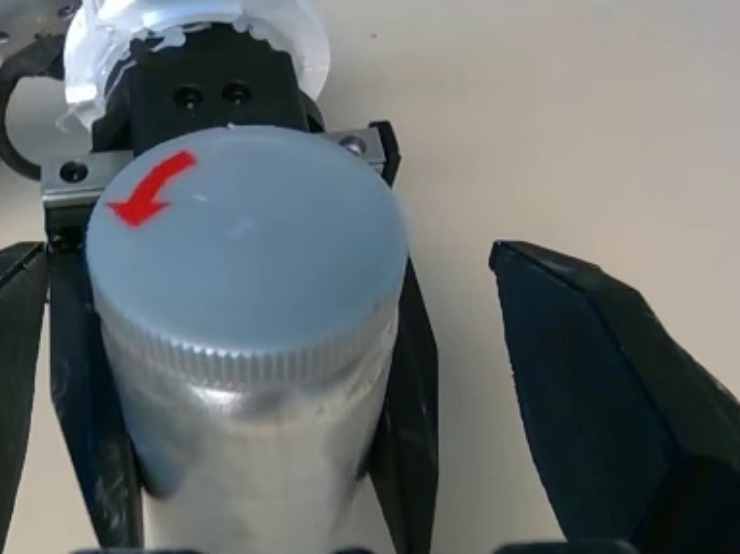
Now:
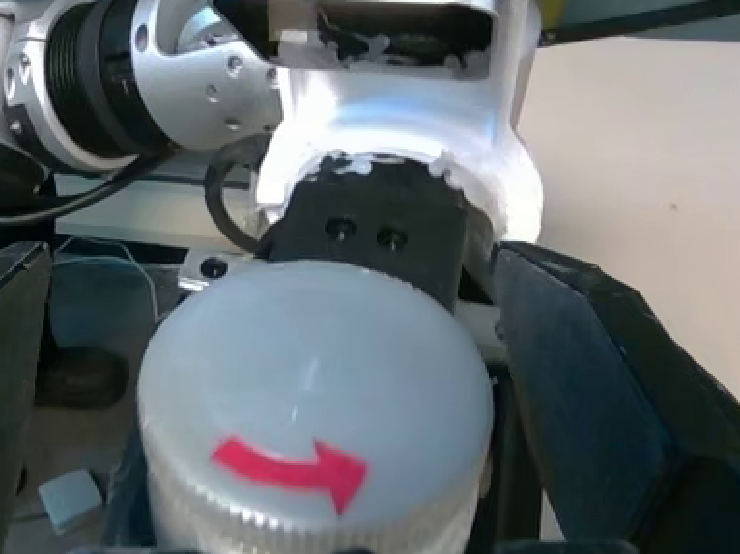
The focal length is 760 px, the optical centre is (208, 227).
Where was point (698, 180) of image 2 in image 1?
[421, 23]
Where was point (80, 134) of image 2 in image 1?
out of view
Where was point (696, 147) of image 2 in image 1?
out of view
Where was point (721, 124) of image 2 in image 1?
out of view
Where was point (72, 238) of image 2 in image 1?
out of view
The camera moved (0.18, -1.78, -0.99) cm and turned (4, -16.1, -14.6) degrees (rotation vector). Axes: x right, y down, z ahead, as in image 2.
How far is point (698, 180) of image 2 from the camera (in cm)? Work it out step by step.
In image 1: (421, 23)
Lens distortion: too large to triangulate
Depth by eye: about 47.6 cm
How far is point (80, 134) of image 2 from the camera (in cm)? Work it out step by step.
In image 1: out of view, so can't triangulate
Depth by eye: about 30.0 cm
